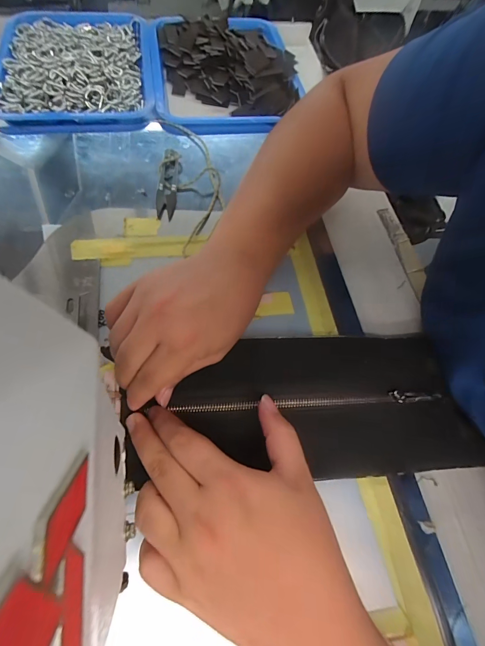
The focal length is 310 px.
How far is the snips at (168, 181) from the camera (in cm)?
36.7
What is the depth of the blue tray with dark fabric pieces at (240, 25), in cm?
49.3
